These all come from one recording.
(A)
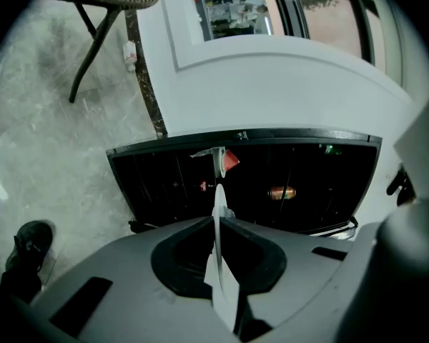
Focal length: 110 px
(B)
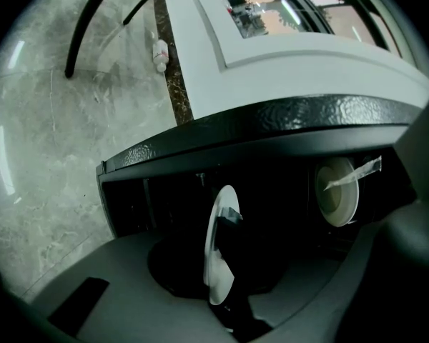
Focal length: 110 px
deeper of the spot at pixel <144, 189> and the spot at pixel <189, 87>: The spot at pixel <189, 87>
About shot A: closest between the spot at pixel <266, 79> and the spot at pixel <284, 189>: The spot at pixel <284, 189>
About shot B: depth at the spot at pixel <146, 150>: 3.1 in
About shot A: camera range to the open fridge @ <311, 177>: 15.9 in
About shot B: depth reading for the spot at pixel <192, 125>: 2.4 in
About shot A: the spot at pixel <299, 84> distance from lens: 13.2 in
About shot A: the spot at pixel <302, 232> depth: 11.8 in
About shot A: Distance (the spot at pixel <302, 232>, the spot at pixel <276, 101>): 22.0 in
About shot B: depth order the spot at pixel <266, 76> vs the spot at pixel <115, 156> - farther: The spot at pixel <266, 76>
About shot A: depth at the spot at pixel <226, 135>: 8.5 in
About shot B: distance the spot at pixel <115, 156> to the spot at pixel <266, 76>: 18.4 in
